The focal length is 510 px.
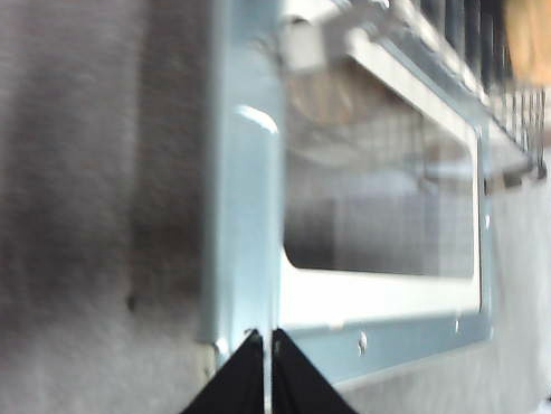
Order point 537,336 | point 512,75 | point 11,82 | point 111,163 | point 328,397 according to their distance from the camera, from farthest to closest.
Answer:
point 537,336, point 512,75, point 111,163, point 11,82, point 328,397

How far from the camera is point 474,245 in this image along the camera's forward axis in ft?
1.14

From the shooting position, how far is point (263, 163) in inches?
5.97

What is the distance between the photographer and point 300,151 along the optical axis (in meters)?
0.25

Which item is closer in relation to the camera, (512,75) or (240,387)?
(240,387)

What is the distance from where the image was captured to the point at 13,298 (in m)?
0.13

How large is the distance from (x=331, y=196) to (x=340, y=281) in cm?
8.2

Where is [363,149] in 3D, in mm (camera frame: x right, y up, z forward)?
(52, 34, 304)

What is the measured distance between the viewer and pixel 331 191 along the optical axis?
0.27 m

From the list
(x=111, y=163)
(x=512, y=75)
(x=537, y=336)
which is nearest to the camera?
(x=111, y=163)

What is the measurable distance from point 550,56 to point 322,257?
0.19 meters

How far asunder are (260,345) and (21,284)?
0.225 ft

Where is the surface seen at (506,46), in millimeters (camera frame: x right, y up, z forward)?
(144, 100, 324)

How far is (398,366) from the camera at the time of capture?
222mm

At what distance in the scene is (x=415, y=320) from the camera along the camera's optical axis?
0.812ft

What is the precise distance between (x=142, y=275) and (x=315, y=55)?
0.295 ft

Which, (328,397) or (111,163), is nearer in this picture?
(328,397)

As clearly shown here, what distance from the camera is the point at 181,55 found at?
191 mm

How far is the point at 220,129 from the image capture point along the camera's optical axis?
140 millimetres

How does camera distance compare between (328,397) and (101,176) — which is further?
(101,176)

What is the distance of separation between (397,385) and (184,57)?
0.810ft

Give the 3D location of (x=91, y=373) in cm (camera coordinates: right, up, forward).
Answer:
(-5.4, -4.9, 14.8)

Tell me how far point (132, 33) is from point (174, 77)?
0.83 inches
